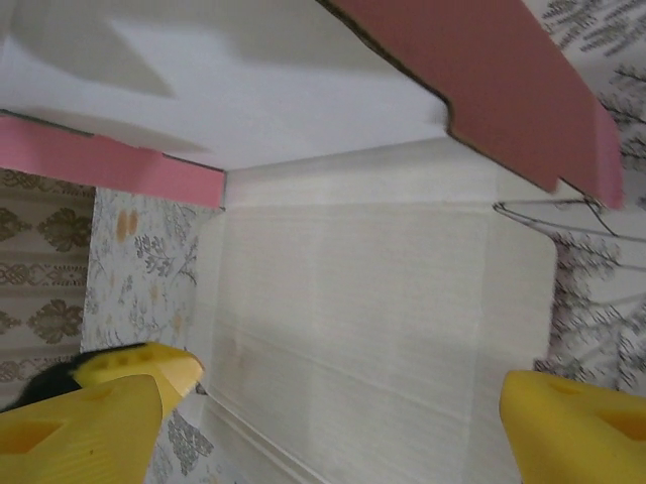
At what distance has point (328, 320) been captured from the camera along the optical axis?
19.2 cm

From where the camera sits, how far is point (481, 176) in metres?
0.141

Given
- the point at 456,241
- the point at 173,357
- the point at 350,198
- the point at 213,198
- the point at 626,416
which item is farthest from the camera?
the point at 213,198

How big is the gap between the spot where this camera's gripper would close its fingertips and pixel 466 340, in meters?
0.068

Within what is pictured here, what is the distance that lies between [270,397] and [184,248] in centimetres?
15.5

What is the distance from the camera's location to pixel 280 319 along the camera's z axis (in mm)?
220

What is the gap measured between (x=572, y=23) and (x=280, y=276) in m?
0.170

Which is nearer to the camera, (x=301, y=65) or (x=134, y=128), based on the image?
(x=301, y=65)

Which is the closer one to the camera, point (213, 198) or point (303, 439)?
point (303, 439)

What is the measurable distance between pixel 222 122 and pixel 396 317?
10.9 cm

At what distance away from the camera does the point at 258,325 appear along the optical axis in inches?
9.25

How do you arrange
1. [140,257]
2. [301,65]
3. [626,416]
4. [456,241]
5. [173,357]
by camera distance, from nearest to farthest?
[626,416], [301,65], [456,241], [173,357], [140,257]

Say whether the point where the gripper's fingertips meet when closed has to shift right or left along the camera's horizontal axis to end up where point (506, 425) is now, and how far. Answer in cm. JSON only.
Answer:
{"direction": "right", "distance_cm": 4.2}

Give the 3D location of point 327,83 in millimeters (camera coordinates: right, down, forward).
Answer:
(0, -47, 116)

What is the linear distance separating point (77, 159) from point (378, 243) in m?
0.166

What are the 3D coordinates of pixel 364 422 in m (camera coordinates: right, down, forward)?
(0.017, 0.079, 0.171)

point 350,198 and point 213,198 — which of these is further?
point 213,198

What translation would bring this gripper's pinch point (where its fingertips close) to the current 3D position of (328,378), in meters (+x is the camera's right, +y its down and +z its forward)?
(0.000, 0.030, 0.096)

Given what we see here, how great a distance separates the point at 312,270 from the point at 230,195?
0.102m

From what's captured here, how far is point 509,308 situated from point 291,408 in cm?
12.9

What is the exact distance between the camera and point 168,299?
1.110 ft

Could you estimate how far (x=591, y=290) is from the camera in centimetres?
11.4

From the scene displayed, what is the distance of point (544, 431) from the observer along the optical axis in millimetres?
77

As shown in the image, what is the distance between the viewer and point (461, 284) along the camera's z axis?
144 millimetres

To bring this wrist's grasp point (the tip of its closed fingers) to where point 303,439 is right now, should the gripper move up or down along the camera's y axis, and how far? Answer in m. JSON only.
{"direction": "down", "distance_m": 0.065}

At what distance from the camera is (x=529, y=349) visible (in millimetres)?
125

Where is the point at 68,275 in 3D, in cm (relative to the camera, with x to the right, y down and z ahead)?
(-40.2, 5.3, 60.8)
